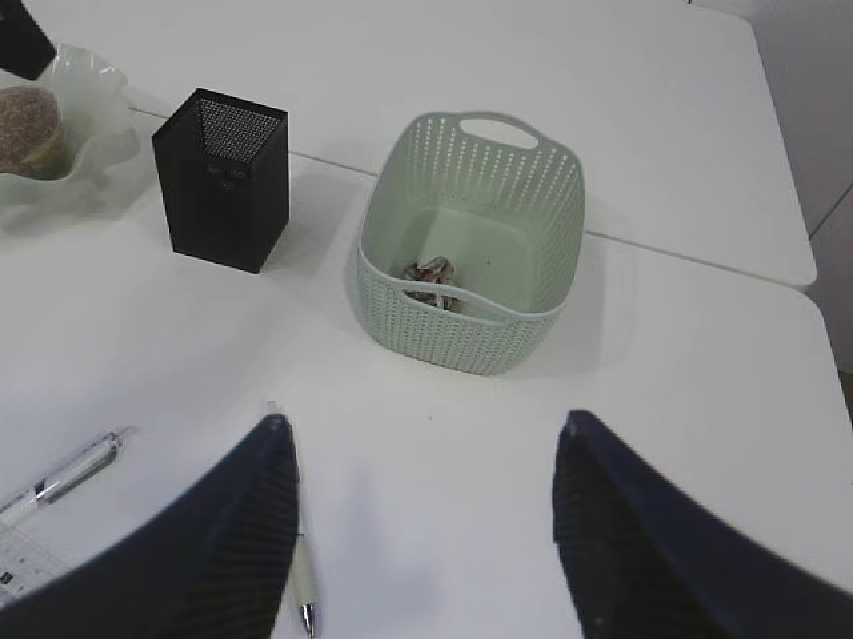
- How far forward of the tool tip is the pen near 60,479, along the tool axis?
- Approx. 211 mm.
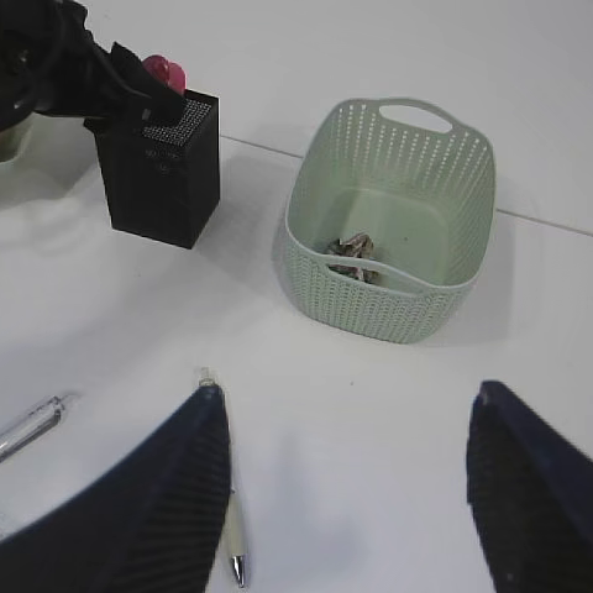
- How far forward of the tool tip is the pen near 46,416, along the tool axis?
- Approx. 229 mm.
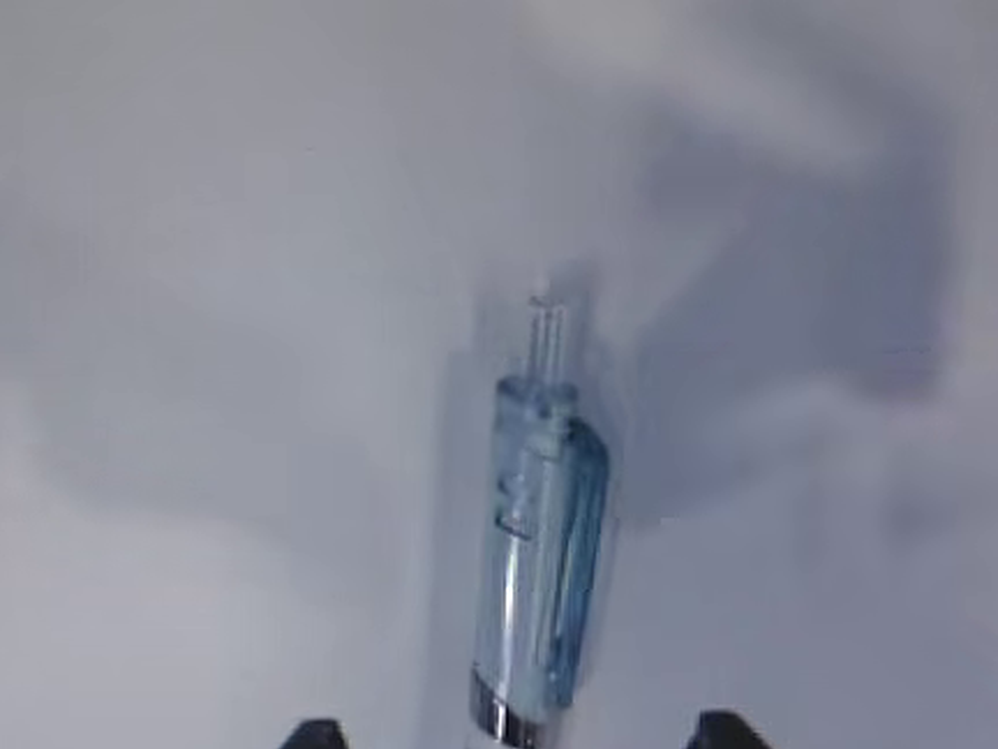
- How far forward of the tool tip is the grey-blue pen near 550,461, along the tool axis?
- Approx. 38 mm.
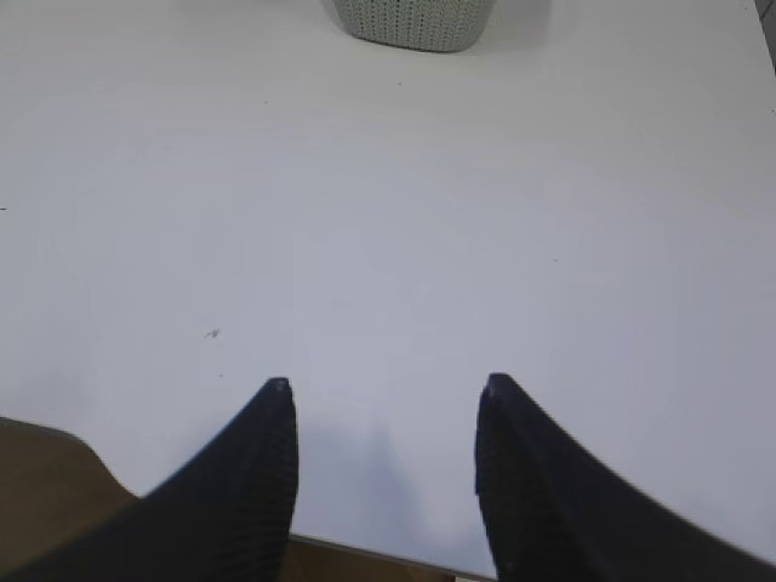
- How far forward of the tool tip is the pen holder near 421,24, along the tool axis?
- Approx. 423 mm.
